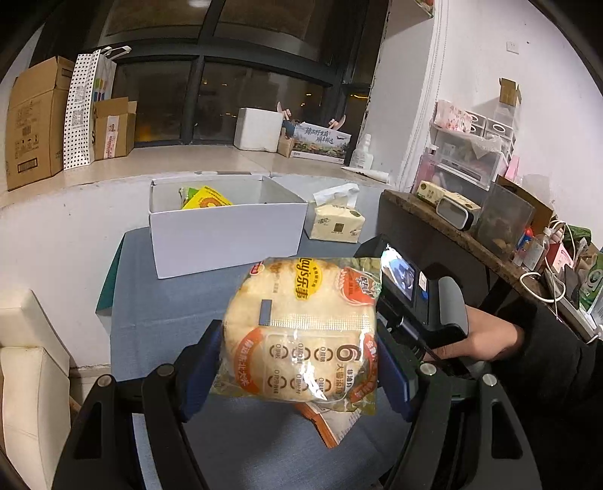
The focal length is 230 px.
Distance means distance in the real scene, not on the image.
<question>distance between point (353, 186) and point (199, 274)? A rough figure will do. Don't use digits.</question>
<answer>forty-one centimetres</answer>
<question>Okay, point (396, 88) versus point (199, 274): which one's closer to the camera?</question>
<answer>point (199, 274)</answer>
<question>How far does point (319, 248) sit from point (98, 241)? A rough figure will do. Don't use digits.</question>
<answer>fifty-five centimetres</answer>
<question>I wonder if point (143, 297) is further away from the camera than point (353, 186). Reply YES or NO.</question>
<answer>NO</answer>
<question>What depth does the camera see point (450, 247) at? A rough figure will do. Don't use digits.</question>
<answer>one hundred nineteen centimetres</answer>
<question>Does point (319, 248) lie beyond 100 centimetres of the camera? Reply YES or NO.</question>
<answer>NO</answer>
<question>Where along the depth axis is point (98, 241), counting from the camera? A rough figure will do. Don't use digits.</question>
<answer>forty-one centimetres</answer>
<question>what's the real distance point (143, 297) to point (450, 247)
A rough figure will do. Don't use digits.</question>
<answer>one hundred forty-seven centimetres</answer>
